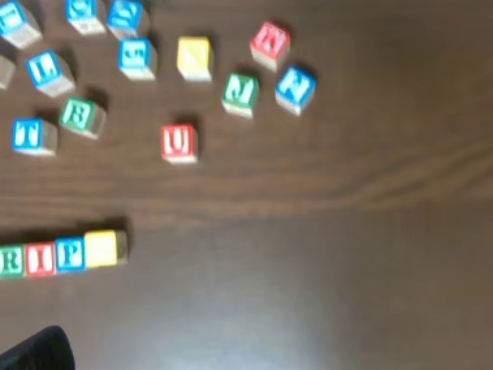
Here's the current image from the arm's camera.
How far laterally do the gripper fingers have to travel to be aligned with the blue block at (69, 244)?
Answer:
196 mm to the left, roughly.
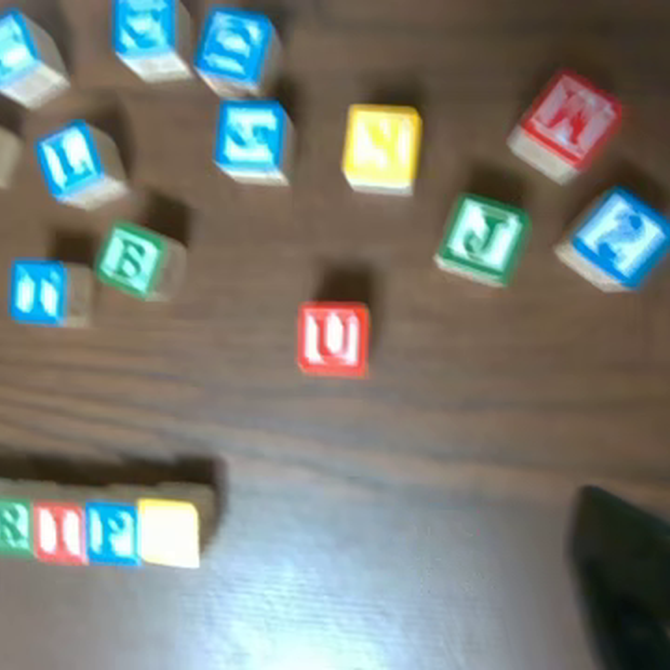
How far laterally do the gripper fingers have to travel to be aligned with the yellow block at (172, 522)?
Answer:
43 mm to the left, roughly.
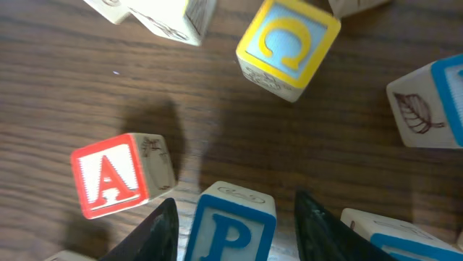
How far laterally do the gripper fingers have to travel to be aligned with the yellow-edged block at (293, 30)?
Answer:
24 mm to the right, roughly.
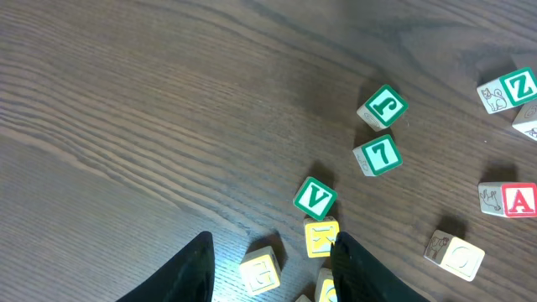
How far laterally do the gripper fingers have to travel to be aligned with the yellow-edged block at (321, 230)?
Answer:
47 mm to the right, roughly.
